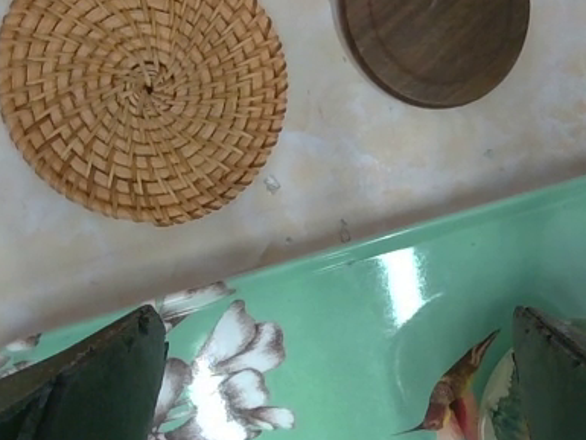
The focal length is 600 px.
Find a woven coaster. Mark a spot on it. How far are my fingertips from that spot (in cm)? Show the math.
Where the fingertips would meet: pixel (338, 324), depth: about 14.9 cm
Woven coaster: pixel (142, 67), depth: about 22.5 cm
Ahead = object depth - fingertip depth = 22.5 - 14.9 = 7.6 cm
Right of the fingertips: about -7.4 cm
Down from the fingertips: about -8.8 cm
Straight-line distance = sqrt(ahead^2 + right^2 + down^2) = sqrt(7.6^2 + (-7.4)^2 + (-8.8)^2) = 13.8 cm
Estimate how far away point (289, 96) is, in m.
0.248
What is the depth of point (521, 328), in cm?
14.2
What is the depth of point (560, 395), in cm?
11.5
